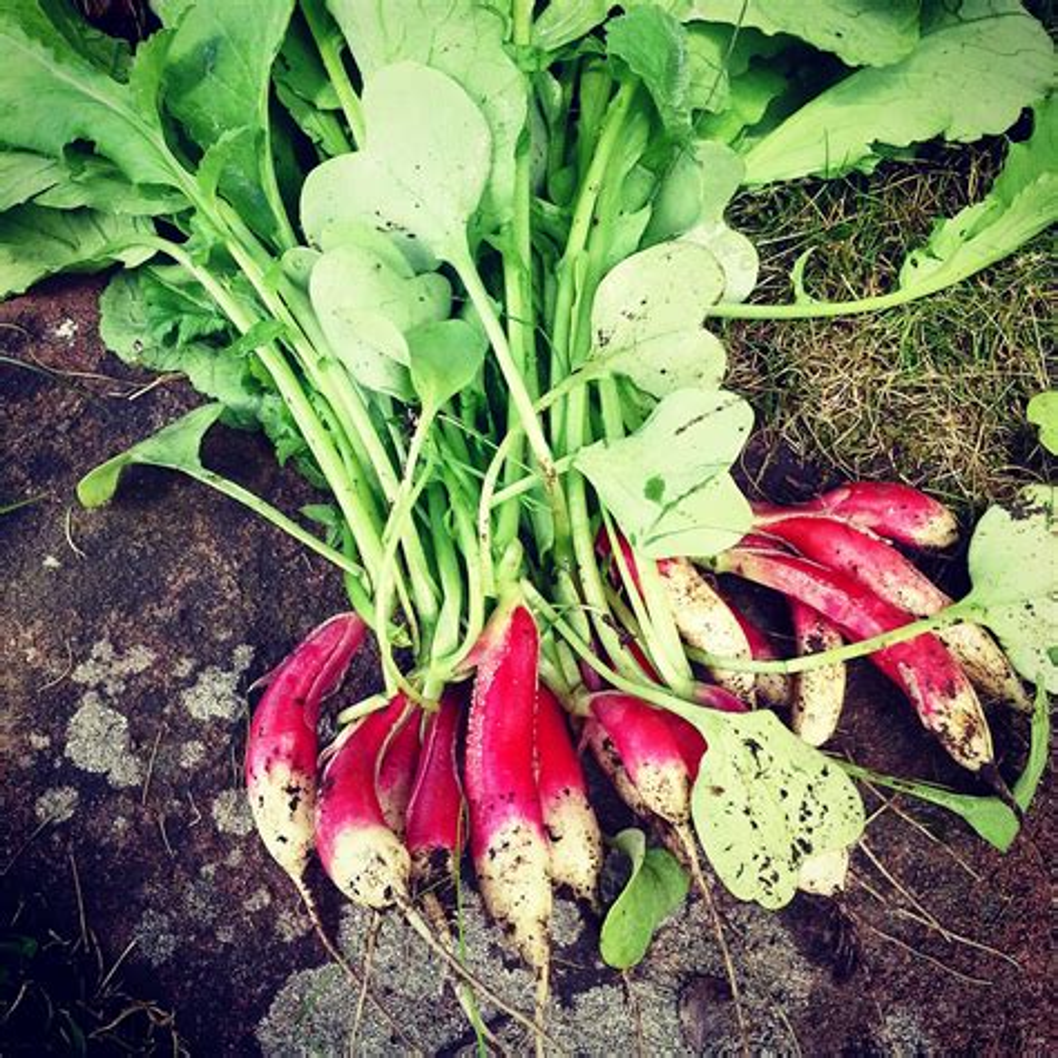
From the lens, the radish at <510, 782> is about 0.36 meters away.
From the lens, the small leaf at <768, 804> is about 0.35 meters away.
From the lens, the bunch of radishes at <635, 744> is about 0.37 meters away.
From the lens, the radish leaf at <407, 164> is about 0.35 meters away.
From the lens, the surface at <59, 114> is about 0.36 meters away.
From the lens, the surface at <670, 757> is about 0.37 meters away.
